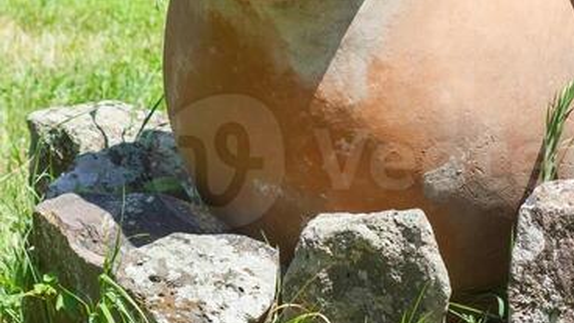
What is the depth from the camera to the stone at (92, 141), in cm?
804.2
